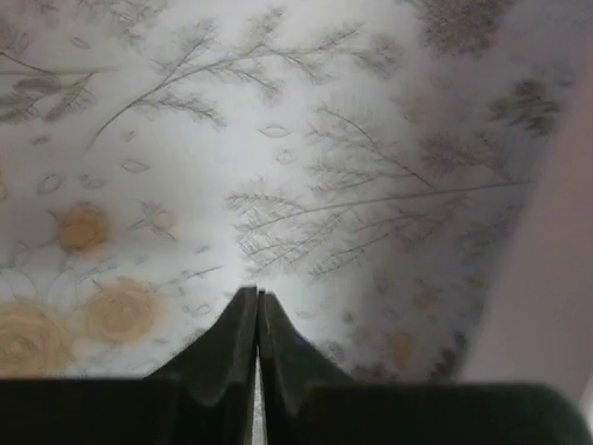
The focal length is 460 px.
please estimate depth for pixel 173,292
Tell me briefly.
Roughly 0.189 m from the viewpoint.
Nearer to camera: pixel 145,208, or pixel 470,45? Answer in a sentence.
The nearer one is pixel 145,208.
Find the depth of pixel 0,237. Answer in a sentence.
It's roughly 0.159 m from the lens.
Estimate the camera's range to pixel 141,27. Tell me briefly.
Approximately 0.156 m.
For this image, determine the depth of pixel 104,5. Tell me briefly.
Looks like 0.150 m.
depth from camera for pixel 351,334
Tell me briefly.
0.229 m.
